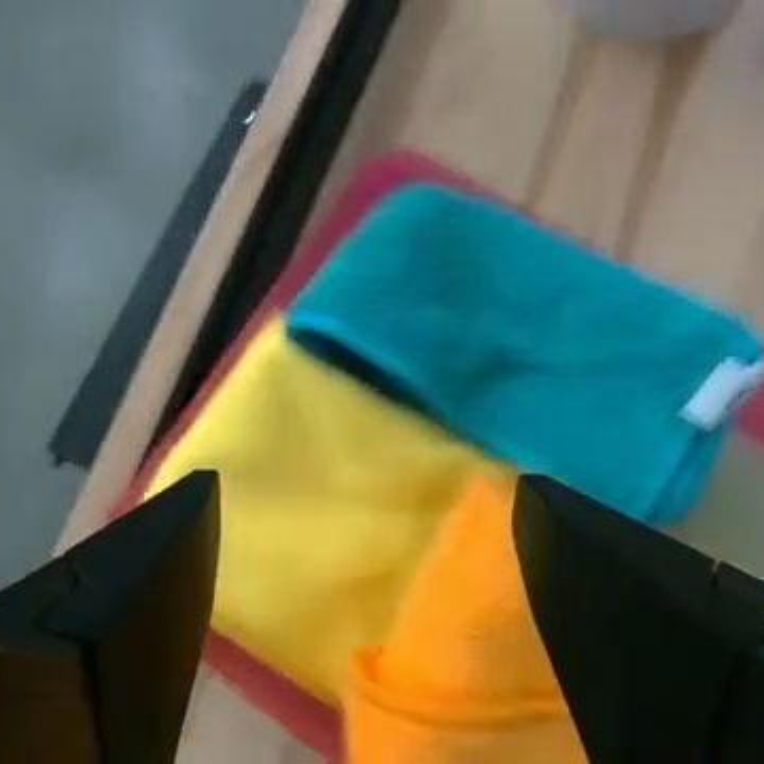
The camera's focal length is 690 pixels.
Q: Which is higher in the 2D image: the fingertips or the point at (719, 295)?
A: the point at (719, 295)
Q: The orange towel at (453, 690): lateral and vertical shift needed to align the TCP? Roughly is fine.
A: right by 29 mm; down by 96 mm
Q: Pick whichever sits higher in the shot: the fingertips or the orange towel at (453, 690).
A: the fingertips
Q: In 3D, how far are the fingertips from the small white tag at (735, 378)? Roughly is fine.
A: 153 mm
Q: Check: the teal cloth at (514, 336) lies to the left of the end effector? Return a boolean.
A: false
